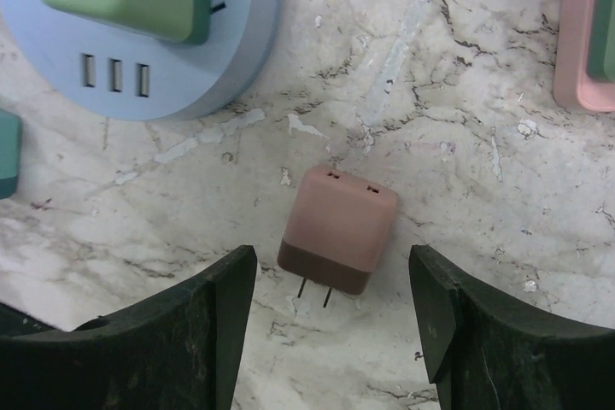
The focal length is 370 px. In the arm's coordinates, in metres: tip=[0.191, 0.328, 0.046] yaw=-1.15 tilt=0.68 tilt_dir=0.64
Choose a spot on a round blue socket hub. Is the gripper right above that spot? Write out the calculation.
Round blue socket hub: at (137, 77)
Going straight down, the gripper lands at: (335, 249)
Gap right in the image ≈ -0.078 m
Gap up in the image ≈ 0.069 m
Image right, in the arm's axes = (cos(yaw), sin(yaw)) = (cos(-1.15), sin(-1.15)) = (0.408, -0.913)
Image up, in the arm's axes = (-sin(yaw), cos(yaw)) = (0.913, 0.408)
Move = gap right × image right + gap up × image up = -0.078 × (0.408, -0.913) + 0.069 × (0.913, 0.408) = (0.031, 0.099) m
Target = tip + move = (0.191, 0.328) + (0.031, 0.099) = (0.222, 0.427) m
Length of the move = √(0.031² + 0.099²) = 0.104 m
Lined up (within 0.02 m)? 0.104 ≥ 0.02, so no
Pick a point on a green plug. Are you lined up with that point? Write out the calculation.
Green plug: at (4, 138)
Going straight down, the gripper lands at: (335, 249)
Gap right in the image ≈ -0.172 m
Gap up in the image ≈ 0.045 m
Image right, in the arm's axes = (cos(yaw), sin(yaw)) = (cos(-1.15), sin(-1.15)) = (0.408, -0.913)
Image up, in the arm's axes = (-sin(yaw), cos(yaw)) = (0.913, 0.408)
Move = gap right × image right + gap up × image up = -0.172 × (0.408, -0.913) + 0.045 × (0.913, 0.408) = (-0.029, 0.175) m
Target = tip + move = (0.191, 0.328) + (-0.029, 0.175) = (0.162, 0.503) m
Length of the move = √((-0.029)² + 0.175²) = 0.177 m
Lined up (within 0.02 m)? 0.177 ≥ 0.02, so no
